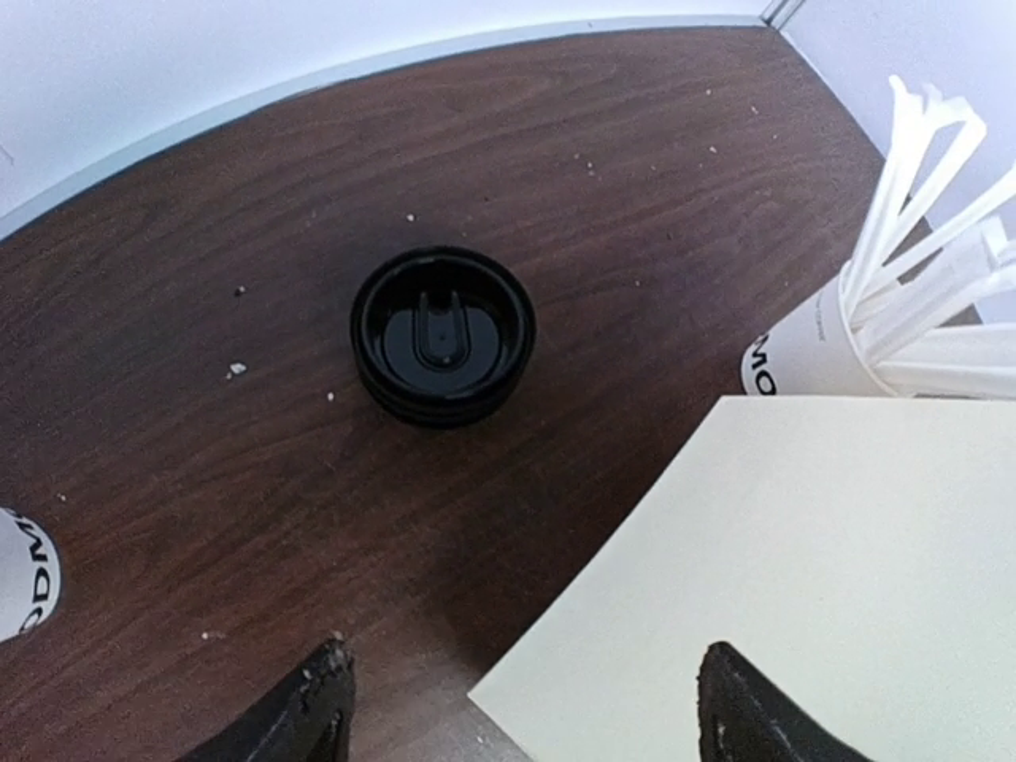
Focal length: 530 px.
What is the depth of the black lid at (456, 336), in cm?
25.5
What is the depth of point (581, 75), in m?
0.399
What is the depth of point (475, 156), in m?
0.341
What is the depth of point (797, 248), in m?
0.415
